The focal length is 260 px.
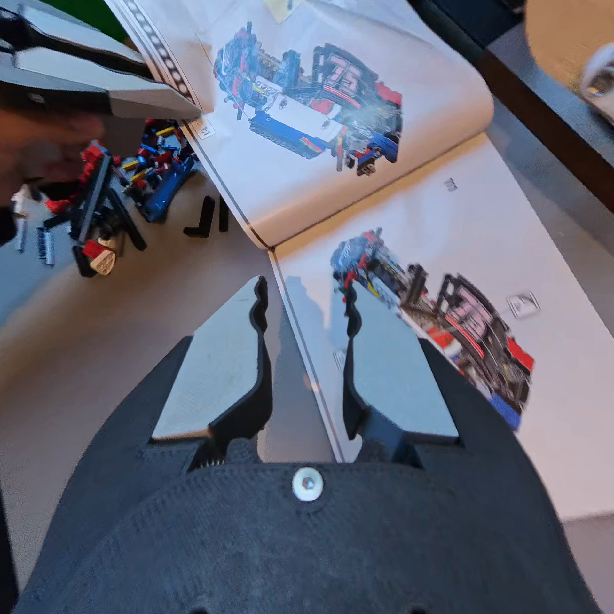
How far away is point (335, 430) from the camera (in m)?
0.195

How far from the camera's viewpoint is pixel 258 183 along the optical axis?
19.9 cm

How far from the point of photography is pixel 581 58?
13.1 cm

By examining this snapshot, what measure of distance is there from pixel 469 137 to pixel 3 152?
33.1 centimetres

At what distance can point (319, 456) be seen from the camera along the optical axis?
7.69 inches

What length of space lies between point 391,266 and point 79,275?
1.060 feet

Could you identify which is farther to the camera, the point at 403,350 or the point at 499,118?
the point at 499,118

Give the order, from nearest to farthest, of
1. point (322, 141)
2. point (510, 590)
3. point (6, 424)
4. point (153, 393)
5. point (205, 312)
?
point (510, 590)
point (153, 393)
point (322, 141)
point (205, 312)
point (6, 424)

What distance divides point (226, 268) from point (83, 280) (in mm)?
171

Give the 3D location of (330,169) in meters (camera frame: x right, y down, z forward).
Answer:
(0.018, -0.102, 0.191)

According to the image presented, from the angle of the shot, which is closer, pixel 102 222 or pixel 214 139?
pixel 214 139

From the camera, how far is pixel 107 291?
0.268 metres

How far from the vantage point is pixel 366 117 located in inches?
7.45

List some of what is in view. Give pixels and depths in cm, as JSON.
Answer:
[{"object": "black L-shaped beam", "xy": [202, 219], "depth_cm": 24.3}, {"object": "raised page", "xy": [332, 116], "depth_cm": 19.4}]

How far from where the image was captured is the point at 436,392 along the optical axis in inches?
2.87

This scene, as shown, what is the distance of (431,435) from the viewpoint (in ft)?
0.205

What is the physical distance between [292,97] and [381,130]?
0.075m

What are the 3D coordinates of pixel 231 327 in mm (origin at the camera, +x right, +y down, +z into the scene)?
(-29, 8, 97)
